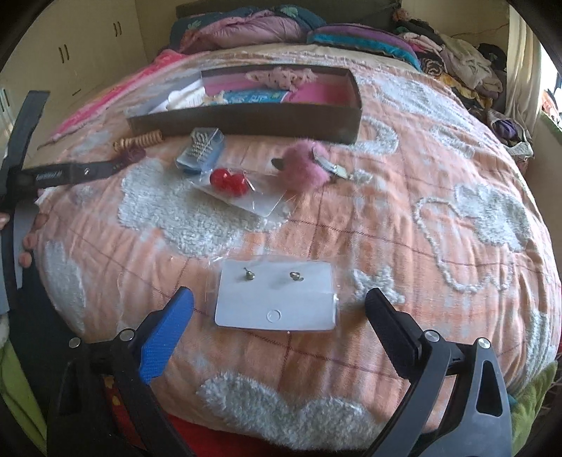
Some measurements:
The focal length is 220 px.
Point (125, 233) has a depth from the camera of 5.9 in.
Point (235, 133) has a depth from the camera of 8.4 in.
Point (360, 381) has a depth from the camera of 3.6 in.
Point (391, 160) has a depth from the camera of 7.0 in.
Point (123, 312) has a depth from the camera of 4.6 in.
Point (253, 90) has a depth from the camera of 11.6 in.
